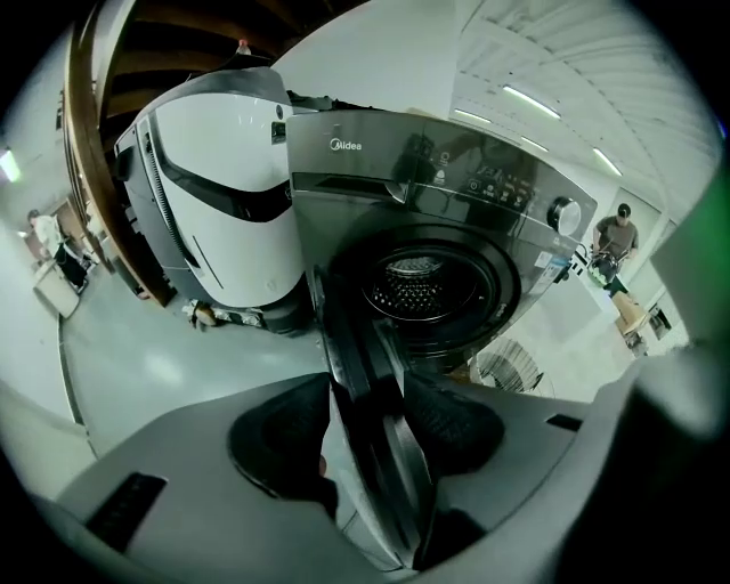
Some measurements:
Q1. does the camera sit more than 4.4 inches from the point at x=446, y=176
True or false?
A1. true

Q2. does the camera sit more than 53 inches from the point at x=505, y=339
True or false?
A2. false

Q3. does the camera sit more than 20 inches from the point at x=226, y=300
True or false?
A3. true

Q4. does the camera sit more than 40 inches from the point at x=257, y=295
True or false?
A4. false

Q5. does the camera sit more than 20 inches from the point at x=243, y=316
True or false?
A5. true

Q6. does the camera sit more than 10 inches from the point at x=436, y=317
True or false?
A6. true

